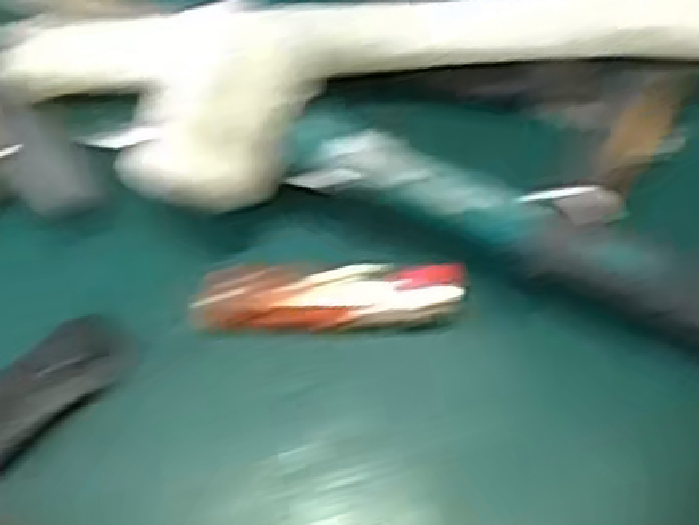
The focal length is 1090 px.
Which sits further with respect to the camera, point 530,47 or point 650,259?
point 530,47

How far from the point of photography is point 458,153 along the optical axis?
440 mm

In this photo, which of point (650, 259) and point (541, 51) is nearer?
point (650, 259)

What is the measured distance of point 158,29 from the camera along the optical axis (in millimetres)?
425

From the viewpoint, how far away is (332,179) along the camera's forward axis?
1.343 ft

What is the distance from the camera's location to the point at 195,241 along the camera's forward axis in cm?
42.8

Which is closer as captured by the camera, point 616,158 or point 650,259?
point 650,259

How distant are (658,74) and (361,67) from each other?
119 mm

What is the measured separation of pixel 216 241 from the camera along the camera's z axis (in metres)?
0.428

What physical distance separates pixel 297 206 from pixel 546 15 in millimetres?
130

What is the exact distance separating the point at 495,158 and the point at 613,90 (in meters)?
0.055

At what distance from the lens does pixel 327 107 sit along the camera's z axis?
0.436m

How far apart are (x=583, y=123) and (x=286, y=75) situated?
0.403ft

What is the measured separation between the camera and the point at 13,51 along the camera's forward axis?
0.451 m

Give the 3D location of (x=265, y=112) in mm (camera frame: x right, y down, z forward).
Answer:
(-32, -57, 410)

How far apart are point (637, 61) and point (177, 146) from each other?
186 millimetres

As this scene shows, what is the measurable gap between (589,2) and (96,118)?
207 mm

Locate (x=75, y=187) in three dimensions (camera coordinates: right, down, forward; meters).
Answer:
(-0.108, -0.030, 0.429)

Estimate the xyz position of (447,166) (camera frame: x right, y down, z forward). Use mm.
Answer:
(40, -39, 437)

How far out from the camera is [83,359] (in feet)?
1.318

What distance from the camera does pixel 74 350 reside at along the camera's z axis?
40.2 cm
